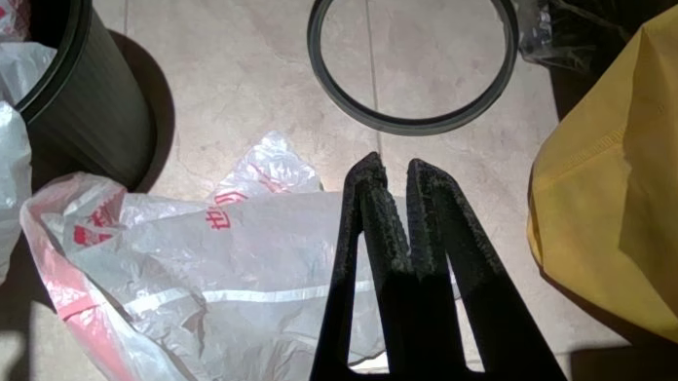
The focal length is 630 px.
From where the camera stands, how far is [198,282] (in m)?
0.51

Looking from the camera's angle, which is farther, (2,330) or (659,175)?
(2,330)

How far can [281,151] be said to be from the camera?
69.5cm

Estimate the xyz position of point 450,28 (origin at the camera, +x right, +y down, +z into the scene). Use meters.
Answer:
(0.139, -0.203, 0.779)

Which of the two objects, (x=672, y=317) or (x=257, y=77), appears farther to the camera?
(x=257, y=77)

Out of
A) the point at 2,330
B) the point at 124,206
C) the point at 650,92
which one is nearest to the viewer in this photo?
the point at 650,92

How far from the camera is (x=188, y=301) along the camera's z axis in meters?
0.48

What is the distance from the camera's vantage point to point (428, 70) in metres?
0.76

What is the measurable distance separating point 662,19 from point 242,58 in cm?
48.3

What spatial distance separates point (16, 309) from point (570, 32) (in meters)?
0.69

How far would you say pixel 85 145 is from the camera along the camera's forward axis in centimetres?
56.7

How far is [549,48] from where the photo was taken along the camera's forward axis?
0.73 meters

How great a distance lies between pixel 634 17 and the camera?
709 millimetres

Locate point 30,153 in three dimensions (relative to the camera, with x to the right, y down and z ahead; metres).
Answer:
(-0.248, -0.030, 0.507)

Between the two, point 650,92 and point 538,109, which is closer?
point 650,92

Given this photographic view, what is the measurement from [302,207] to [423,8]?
346mm

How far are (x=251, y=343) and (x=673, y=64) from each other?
0.38 meters

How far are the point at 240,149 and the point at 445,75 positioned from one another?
0.26m

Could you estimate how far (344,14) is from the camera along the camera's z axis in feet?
2.57

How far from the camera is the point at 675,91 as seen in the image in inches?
17.19

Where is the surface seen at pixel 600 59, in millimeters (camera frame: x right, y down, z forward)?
(298, -150, 705)

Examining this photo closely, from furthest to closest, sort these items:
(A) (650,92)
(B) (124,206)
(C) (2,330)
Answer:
(C) (2,330)
(B) (124,206)
(A) (650,92)

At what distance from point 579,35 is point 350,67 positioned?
0.27 meters
